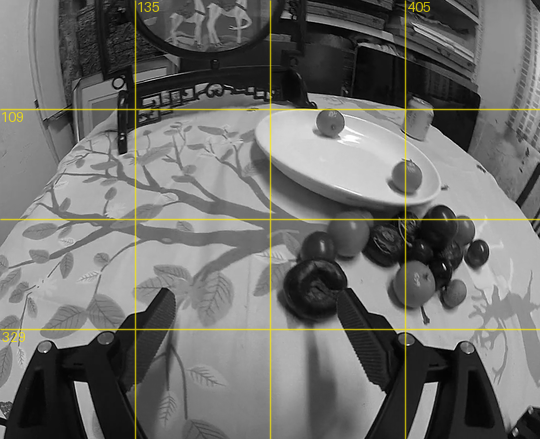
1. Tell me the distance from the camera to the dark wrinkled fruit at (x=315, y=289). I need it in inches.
~5.8 inches
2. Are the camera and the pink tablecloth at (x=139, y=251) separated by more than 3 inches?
yep
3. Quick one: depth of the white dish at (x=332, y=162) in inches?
~11.8 inches
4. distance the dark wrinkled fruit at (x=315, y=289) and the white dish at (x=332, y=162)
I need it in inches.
~7.9 inches
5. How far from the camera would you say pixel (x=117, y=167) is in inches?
~11.1 inches
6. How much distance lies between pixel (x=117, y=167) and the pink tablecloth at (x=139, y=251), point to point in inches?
~7.0 inches
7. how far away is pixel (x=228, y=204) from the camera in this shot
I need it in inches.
~9.1 inches
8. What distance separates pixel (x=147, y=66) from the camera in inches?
~34.3 inches
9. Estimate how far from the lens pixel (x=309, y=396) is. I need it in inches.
~4.4 inches
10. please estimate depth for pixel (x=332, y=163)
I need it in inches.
~11.7 inches
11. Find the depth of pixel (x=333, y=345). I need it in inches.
~5.5 inches
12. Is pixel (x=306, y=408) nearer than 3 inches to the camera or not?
nope
